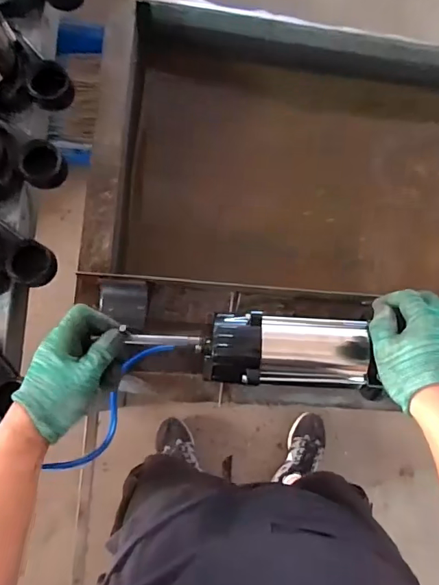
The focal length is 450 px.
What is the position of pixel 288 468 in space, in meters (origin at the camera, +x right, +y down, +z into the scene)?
(0.207, 0.528, 1.293)

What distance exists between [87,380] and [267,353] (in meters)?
0.200

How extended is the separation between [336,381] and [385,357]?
0.114 m

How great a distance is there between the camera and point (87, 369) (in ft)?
1.554

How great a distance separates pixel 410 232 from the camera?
0.904 m

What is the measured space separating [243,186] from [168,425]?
2.549ft

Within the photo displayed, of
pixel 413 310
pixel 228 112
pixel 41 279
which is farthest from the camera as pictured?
pixel 228 112

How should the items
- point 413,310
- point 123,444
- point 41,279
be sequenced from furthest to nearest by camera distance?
point 123,444
point 41,279
point 413,310

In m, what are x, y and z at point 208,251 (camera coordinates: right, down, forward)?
(-0.017, -0.076, 0.869)

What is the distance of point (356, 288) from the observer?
878mm

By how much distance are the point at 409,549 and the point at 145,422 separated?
0.920 meters

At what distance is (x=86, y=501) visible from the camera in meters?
1.167

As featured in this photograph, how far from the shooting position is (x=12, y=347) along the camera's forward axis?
2.070 ft

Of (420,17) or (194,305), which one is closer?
(194,305)

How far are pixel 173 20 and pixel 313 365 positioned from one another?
1.945 ft

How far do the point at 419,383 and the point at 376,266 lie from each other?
1.696 ft

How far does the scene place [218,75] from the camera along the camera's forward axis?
82.7 centimetres

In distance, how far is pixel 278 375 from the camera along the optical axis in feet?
1.743

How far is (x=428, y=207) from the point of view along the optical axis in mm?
897

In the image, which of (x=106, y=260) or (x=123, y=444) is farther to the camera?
(x=123, y=444)

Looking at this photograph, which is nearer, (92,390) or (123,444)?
(92,390)

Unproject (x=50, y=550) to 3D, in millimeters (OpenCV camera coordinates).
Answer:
(-507, 784, 1360)

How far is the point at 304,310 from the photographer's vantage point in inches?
25.54
